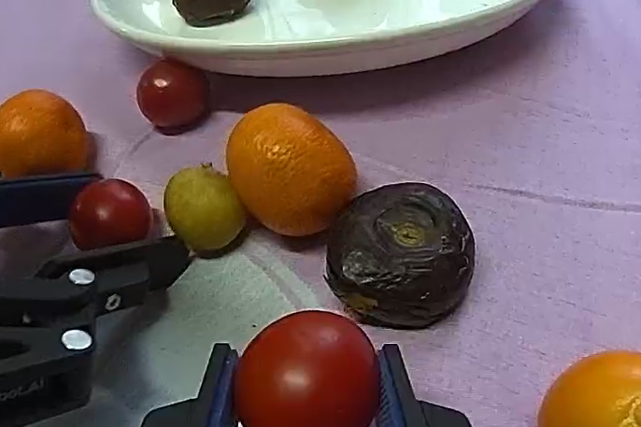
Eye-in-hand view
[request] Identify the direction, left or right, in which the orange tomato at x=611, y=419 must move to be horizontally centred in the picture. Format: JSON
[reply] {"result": "left"}
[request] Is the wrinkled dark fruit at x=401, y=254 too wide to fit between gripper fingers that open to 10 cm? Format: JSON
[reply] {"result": false}
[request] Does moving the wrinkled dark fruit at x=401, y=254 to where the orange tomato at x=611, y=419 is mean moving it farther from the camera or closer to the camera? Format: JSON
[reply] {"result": "closer"}
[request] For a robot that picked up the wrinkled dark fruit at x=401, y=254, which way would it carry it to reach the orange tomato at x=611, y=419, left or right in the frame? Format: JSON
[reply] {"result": "right"}
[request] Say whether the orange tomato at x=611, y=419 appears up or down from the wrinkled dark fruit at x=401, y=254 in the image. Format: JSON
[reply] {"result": "down"}
